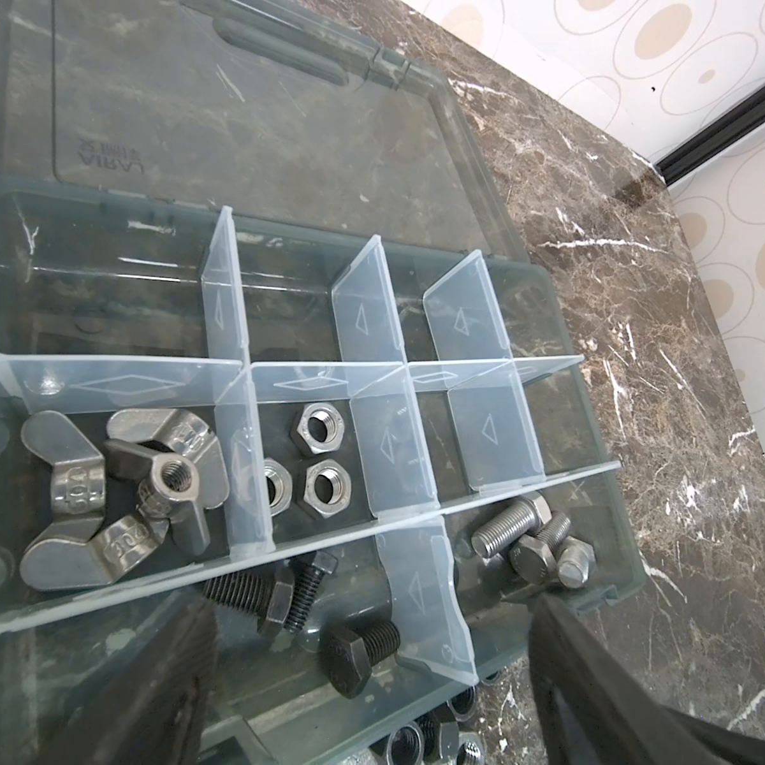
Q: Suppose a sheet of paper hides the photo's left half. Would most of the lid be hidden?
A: yes
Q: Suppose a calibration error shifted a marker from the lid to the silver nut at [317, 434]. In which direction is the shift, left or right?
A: right
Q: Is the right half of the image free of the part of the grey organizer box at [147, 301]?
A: yes
